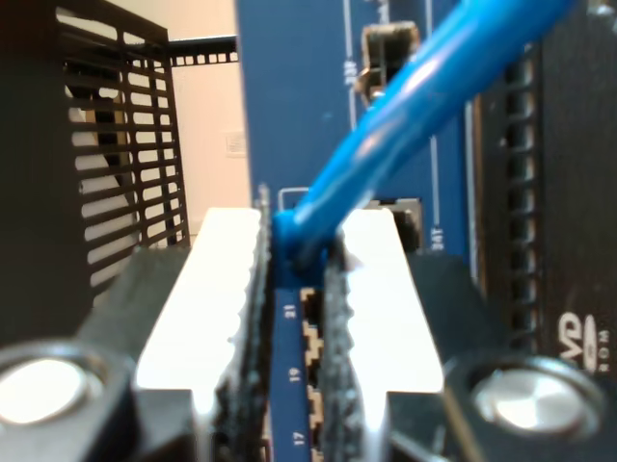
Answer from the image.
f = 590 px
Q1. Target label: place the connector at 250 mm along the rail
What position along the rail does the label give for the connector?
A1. The label gives 250 mm along the rail.

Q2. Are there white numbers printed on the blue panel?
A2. Yes, there are.

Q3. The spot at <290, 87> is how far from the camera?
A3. 11.6 cm or so.

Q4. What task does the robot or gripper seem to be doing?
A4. Handling a blue cable

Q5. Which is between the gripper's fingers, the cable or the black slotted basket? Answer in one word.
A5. Cable

